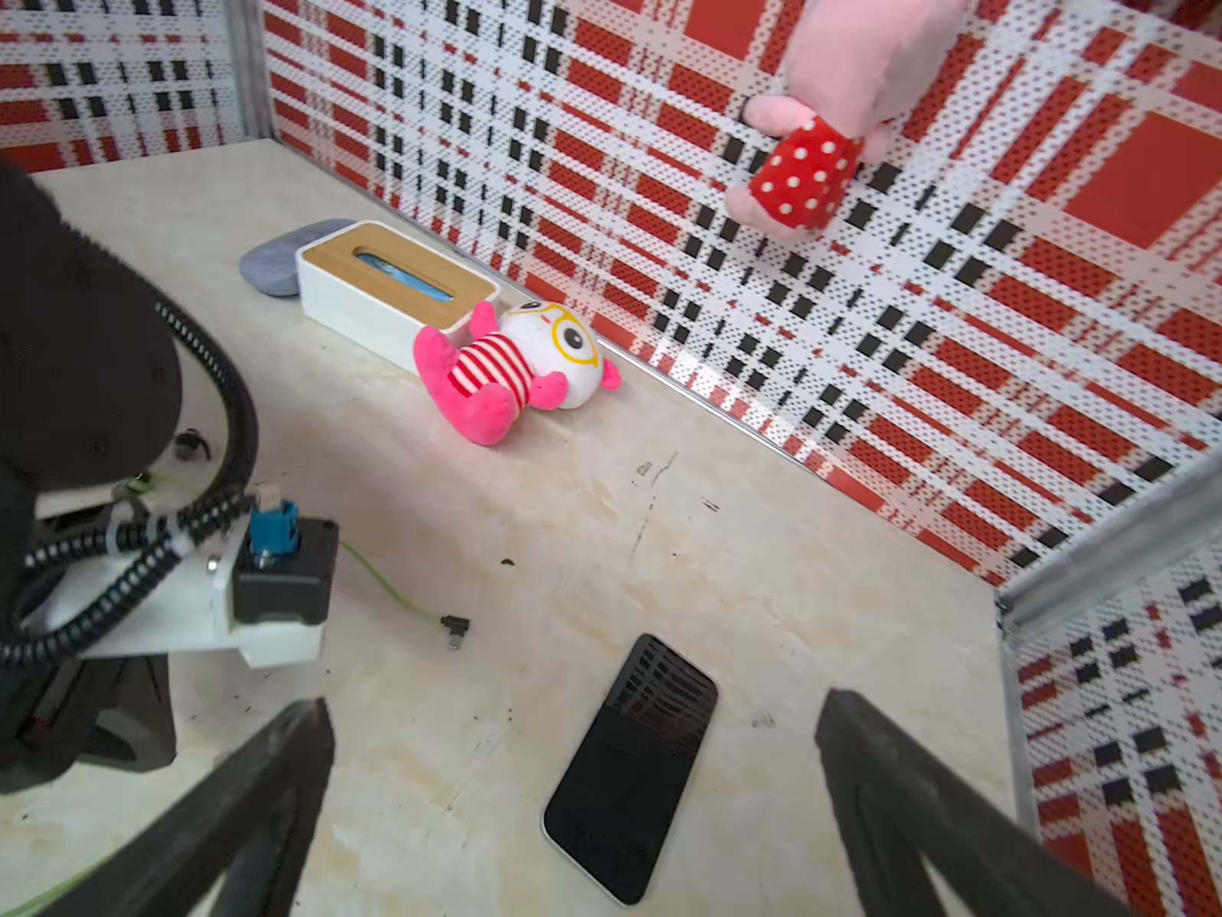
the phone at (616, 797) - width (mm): 71
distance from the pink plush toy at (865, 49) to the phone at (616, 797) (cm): 50
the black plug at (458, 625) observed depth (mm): 368
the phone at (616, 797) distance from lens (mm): 323
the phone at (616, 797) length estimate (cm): 15
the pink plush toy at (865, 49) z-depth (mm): 358
